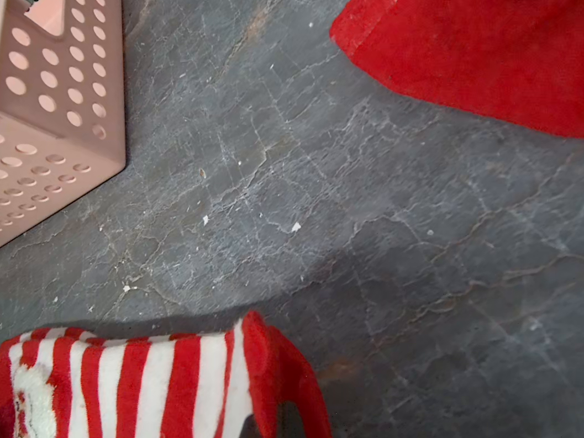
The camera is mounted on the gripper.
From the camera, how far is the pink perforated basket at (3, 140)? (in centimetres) 17.8 cm
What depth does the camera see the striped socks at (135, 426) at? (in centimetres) 16.8 cm
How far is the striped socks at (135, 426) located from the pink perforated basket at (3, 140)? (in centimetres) 14.7 cm
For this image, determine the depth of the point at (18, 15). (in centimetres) 18.3 cm
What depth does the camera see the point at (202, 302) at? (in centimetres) 17.9 cm
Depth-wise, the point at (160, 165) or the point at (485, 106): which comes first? the point at (485, 106)
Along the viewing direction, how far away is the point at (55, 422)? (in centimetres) 19.2 cm
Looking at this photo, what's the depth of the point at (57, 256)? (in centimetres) 25.0 cm
